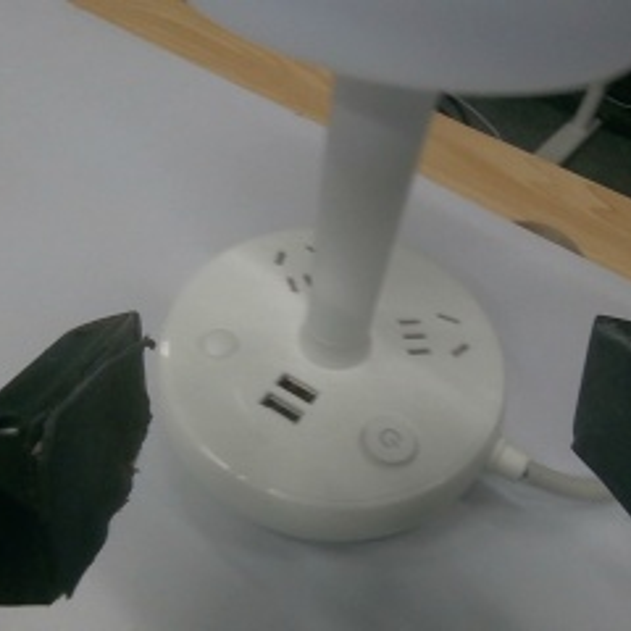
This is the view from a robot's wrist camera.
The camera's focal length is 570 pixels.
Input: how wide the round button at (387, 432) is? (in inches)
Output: 0.6 inches
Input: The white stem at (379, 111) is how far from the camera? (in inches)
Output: 4.6 inches
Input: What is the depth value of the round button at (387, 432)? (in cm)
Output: 16.9 centimeters
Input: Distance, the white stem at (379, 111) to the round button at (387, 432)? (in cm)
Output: 9.3 centimeters
